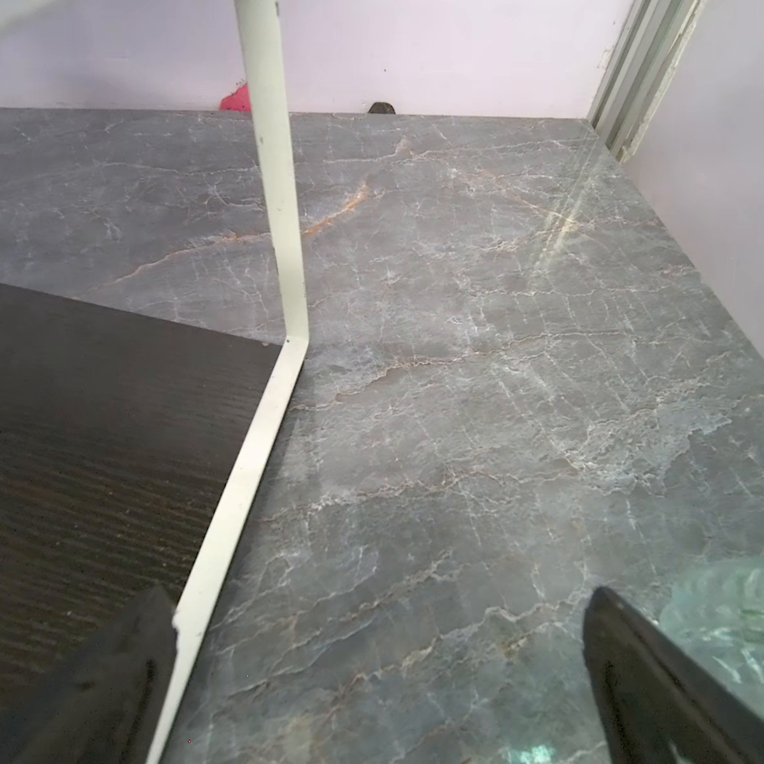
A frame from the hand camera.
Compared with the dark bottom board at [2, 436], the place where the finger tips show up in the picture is lower.
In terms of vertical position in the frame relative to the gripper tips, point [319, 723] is further down.
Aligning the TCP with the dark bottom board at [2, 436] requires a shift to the left.
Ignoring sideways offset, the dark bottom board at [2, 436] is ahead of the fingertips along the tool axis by 8.8 cm.
